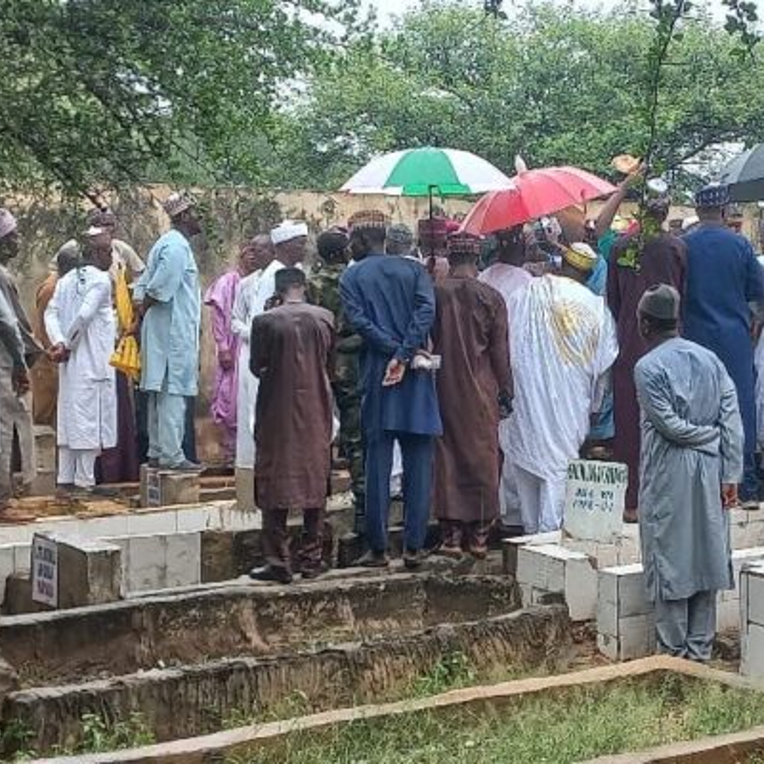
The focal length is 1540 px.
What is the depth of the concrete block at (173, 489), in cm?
918.8
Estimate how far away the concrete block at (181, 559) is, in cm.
800.8
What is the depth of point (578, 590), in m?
7.410
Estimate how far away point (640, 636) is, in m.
7.078
